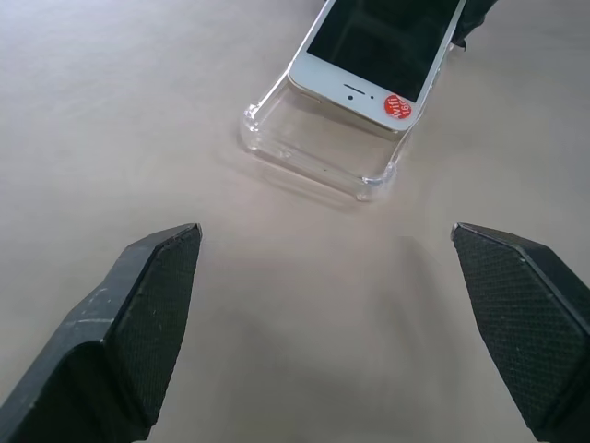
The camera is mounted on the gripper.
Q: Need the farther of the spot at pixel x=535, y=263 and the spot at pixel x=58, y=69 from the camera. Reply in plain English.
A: The spot at pixel x=58, y=69, it's more distant.
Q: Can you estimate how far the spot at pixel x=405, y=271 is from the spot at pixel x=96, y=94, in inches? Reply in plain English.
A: 5.3 inches
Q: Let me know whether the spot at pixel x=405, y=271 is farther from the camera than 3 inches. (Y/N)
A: Y
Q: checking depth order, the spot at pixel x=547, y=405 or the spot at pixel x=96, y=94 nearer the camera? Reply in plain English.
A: The spot at pixel x=547, y=405 is closest.
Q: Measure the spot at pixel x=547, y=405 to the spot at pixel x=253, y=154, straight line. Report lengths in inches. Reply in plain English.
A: Just about 4.5 inches.
